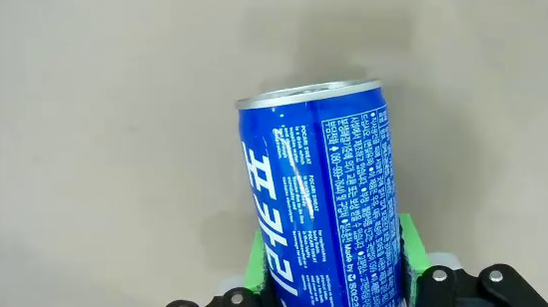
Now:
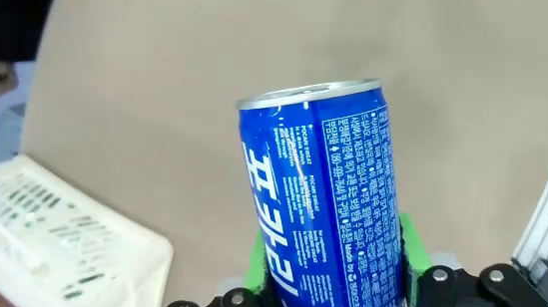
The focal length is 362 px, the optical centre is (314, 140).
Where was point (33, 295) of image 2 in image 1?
out of view
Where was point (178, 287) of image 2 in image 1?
out of view
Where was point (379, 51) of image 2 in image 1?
hidden
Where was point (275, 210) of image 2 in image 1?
on the gripper
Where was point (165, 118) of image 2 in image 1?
[69, 257]
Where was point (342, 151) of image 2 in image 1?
moved
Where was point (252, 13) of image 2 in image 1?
[143, 78]
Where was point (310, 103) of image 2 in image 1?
moved
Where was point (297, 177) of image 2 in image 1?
moved
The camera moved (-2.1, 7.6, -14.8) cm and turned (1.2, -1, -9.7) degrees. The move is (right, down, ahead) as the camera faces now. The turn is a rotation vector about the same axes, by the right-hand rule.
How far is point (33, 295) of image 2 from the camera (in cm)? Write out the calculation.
Same point in image 1: out of view, so can't triangulate
Estimated depth: about 18.7 cm
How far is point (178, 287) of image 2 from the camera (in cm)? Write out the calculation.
Same point in image 1: out of view, so can't triangulate
Estimated depth: about 36.7 cm
